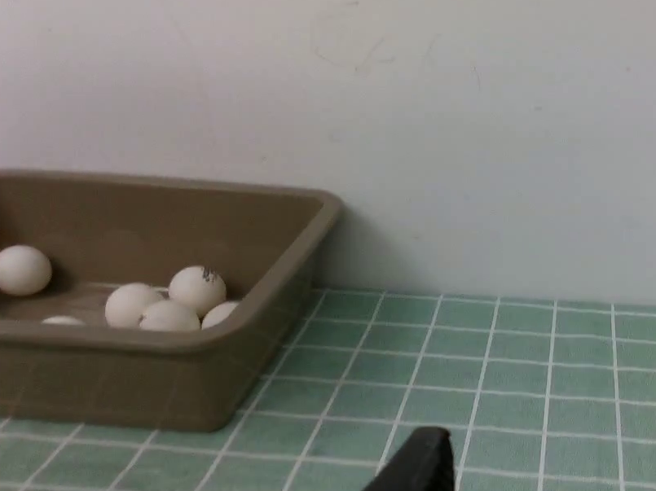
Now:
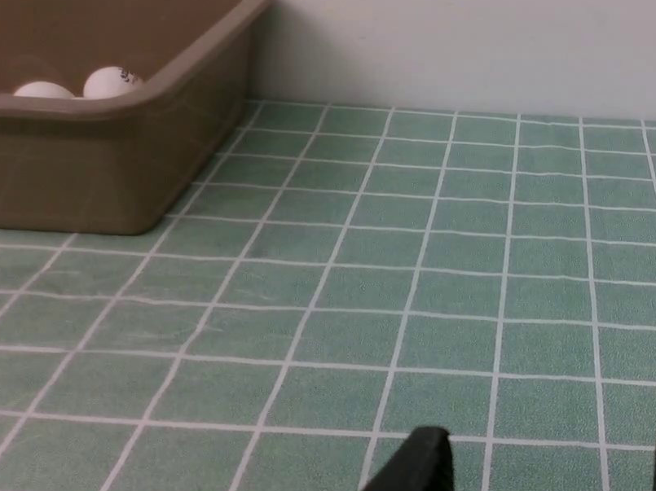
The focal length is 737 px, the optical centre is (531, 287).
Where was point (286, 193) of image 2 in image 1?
[344, 387]
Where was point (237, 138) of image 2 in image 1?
[302, 327]
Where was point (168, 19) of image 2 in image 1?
[249, 225]
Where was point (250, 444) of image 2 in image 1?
out of view
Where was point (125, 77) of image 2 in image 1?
[205, 277]
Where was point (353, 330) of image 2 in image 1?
out of view
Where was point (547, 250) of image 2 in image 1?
[580, 449]
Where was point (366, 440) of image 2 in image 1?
out of view
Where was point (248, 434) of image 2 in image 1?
out of view
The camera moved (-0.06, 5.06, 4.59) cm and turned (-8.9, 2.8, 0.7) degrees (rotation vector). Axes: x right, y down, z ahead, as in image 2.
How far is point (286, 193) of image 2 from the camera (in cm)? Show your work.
Match in image 1: (344, 387)
Lens distortion: small
Corrected for the turn = (344, 387) rotated by (8.9, -2.8, -0.7) degrees = (308, 275)
Disparity in y = 275 - 193 = 82 px
Pixels from centre = 275 - 287 = -12 px
Depth = (focal length × move down - pixels from centre × move ahead) / disparity = (737 × 5.06 - (-12) × 4.59) / 82 = (3729.22 - (-55.08)) / 82 = 3784.3 / 82 = 46.2 cm
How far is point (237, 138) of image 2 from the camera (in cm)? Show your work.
Match in image 1: (302, 327)
Lens distortion: small
Corrected for the turn = (302, 327) rotated by (8.9, -2.8, -0.7) degrees = (261, 215)
Disparity in y = 215 - 138 = 77 px
Pixels from centre = 215 - 287 = -72 px
Depth = (focal length × move down - pixels from centre × move ahead) / disparity = (737 × 5.06 - (-72) × 4.59) / 77 = (3729.22 - (-330.48)) / 77 = 4059.7 / 77 = 52.7 cm
